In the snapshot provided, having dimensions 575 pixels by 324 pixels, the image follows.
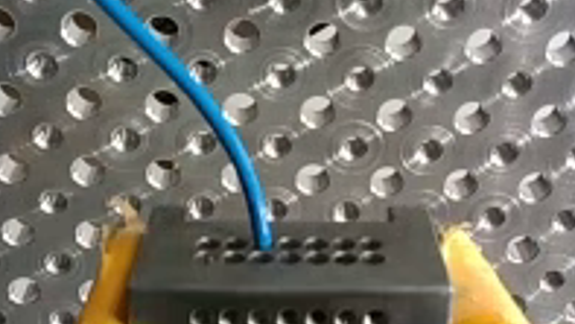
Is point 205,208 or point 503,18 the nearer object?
point 503,18

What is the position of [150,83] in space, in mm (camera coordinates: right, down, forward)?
(-35, -20, 222)

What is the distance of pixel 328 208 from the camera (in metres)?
0.24

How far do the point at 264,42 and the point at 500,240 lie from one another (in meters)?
0.09

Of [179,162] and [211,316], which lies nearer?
[211,316]

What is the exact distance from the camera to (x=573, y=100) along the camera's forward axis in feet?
0.74

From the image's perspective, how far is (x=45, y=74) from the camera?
0.728ft

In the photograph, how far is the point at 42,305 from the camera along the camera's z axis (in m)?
0.26

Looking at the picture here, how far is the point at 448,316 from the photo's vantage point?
0.11 meters

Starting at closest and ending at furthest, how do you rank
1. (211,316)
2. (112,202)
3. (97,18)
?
(211,316) < (97,18) < (112,202)

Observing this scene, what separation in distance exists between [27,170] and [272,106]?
6.8 centimetres

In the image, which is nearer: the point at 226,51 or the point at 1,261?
the point at 226,51

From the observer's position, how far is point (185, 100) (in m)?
0.22

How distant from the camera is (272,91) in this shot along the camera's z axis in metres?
0.22

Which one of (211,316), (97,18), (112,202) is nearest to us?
(211,316)

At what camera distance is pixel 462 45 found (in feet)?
0.72

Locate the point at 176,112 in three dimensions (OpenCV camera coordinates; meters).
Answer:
(-0.029, -0.013, 0.227)

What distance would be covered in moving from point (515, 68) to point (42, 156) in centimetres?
12.5

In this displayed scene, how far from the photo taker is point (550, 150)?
0.765ft

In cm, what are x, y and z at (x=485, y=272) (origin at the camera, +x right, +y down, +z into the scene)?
(2.8, 1.6, 12.5)

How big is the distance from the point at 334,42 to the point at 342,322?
0.12m

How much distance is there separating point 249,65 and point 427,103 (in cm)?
4.7
